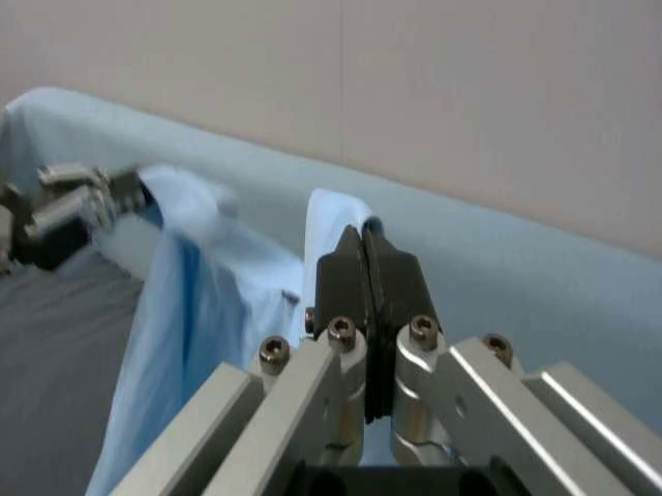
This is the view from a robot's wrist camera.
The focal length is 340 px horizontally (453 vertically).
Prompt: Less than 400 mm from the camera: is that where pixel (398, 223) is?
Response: No

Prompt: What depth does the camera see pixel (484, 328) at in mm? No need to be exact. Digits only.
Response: 514

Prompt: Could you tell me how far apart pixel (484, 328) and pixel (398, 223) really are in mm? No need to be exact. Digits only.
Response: 185

